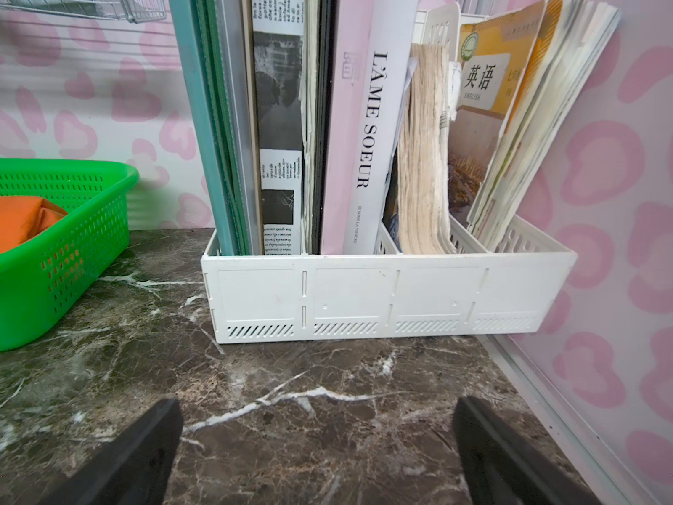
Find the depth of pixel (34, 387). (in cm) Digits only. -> 20.9
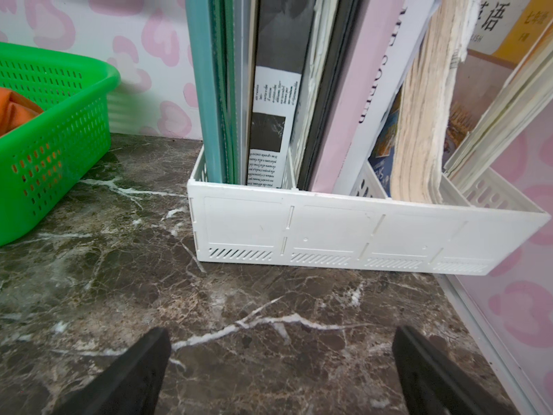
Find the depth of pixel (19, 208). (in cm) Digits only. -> 20.8
